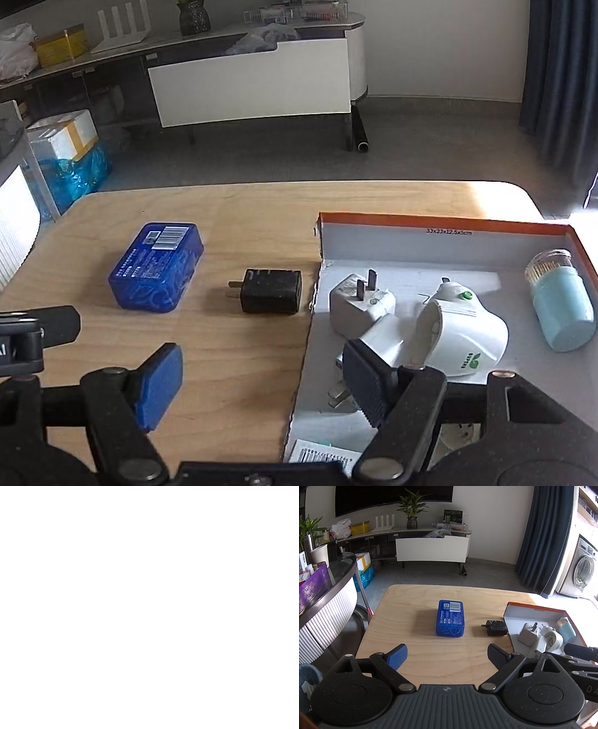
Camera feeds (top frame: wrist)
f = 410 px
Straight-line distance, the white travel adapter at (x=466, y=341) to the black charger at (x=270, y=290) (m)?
0.146 m.
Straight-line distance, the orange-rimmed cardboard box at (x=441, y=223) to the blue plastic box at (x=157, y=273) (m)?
0.228 m.
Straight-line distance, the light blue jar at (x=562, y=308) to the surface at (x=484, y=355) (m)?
0.075 m.
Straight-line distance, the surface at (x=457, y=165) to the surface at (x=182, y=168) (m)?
0.900 m.
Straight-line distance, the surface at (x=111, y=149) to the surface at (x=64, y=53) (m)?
0.444 m.
